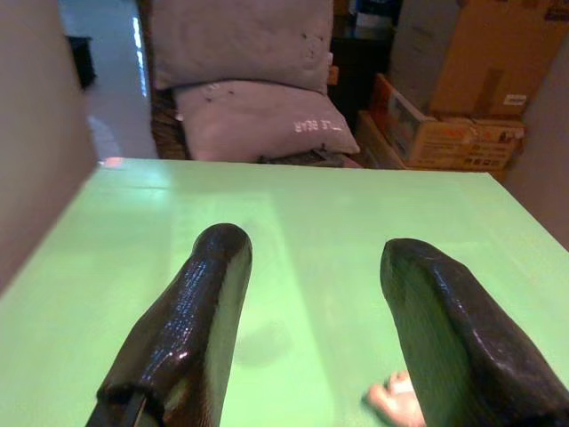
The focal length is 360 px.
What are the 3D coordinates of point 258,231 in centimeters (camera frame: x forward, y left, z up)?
(44.0, 3.4, -2.4)

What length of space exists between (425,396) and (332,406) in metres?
0.230

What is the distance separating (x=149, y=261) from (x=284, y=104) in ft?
1.869

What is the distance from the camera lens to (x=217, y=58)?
0.793 m

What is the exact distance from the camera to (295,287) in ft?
1.236

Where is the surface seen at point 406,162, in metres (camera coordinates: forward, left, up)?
(1.030, -0.342, 0.140)

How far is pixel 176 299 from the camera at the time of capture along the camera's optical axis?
0.215 ft

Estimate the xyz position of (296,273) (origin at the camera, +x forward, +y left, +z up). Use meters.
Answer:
(0.393, -0.011, -0.067)

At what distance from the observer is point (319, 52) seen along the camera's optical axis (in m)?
0.863

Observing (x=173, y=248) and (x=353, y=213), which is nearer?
(x=173, y=248)

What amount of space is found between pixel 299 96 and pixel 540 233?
0.580m

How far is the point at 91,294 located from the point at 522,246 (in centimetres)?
50.6

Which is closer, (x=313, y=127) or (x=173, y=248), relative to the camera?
(x=173, y=248)

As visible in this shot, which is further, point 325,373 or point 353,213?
point 353,213

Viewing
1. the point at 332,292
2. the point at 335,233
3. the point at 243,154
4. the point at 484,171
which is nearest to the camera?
the point at 332,292

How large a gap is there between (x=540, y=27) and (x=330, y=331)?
95.3 cm

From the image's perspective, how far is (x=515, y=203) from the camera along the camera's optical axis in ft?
1.791

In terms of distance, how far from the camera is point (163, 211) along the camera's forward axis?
1.489 ft

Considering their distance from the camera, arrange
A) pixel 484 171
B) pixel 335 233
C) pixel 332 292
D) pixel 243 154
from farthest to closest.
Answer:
pixel 484 171 > pixel 243 154 > pixel 335 233 > pixel 332 292

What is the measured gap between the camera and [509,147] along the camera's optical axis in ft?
3.283

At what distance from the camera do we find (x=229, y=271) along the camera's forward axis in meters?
0.079

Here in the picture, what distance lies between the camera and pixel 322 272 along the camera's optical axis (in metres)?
0.397

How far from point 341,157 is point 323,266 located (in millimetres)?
509
